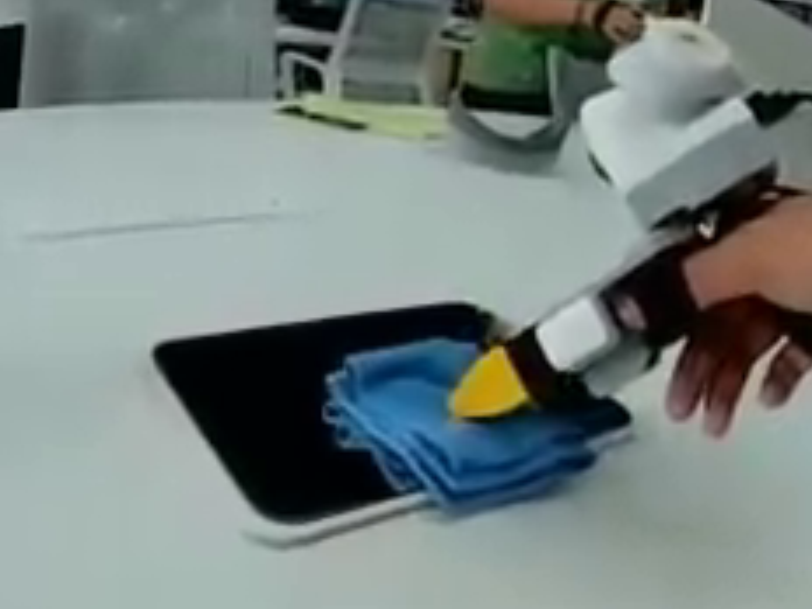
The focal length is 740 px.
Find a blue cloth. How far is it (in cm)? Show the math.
Location: (386, 397)
Endpoints: (356, 354), (538, 496)
Size in pixels = sqrt((538 - 356)^2 + (496 - 354)^2) = 231 px
Physical size: about 11.2 cm
Distance = focal length * physical size / size in pixels = 740 * 11.2 / 231 = 35.9 cm
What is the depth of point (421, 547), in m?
0.30
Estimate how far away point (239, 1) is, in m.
1.21
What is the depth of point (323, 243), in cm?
59.0
